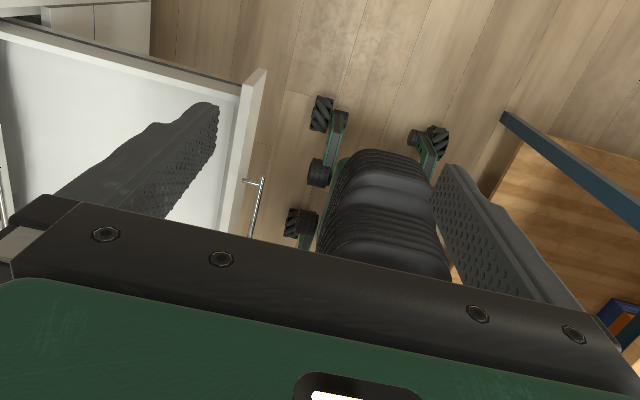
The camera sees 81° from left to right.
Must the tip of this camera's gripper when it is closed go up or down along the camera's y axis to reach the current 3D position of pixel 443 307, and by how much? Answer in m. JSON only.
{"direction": "down", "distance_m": 0.042}

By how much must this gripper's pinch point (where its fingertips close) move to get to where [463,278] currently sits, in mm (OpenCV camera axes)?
(49, 51, -45)

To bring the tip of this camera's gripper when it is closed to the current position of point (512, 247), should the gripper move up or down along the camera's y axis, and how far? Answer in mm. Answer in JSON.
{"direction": "down", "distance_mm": 37}

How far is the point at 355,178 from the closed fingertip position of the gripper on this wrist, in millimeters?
735

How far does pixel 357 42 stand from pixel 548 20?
59.7cm

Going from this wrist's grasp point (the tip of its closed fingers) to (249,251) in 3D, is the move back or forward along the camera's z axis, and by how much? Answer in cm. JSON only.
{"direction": "back", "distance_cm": 11.2}

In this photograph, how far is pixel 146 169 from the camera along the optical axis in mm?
110

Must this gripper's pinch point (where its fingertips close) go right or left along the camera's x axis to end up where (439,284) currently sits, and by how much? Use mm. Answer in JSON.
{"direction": "right", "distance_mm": 20}

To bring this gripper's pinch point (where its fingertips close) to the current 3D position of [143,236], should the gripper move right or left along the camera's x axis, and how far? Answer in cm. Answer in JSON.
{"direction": "left", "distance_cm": 3.7}

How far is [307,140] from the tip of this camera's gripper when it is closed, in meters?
1.223

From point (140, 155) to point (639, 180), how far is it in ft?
5.063

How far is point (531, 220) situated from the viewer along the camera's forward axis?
1.295 metres

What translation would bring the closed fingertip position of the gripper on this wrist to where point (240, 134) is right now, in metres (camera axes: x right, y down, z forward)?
(-0.138, -0.089, 0.441)

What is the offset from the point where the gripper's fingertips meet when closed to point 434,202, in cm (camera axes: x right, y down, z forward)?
(5.2, 2.2, 0.1)

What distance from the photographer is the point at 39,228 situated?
0.078m

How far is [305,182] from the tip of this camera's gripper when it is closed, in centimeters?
129.3

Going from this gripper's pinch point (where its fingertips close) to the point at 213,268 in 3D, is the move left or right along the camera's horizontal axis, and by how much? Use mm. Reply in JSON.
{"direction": "left", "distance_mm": 23}

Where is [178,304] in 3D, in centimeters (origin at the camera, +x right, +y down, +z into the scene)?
(-2.3, 1.7, 6.0)

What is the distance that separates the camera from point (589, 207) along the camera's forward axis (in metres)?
1.262

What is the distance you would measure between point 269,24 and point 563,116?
106.0 centimetres
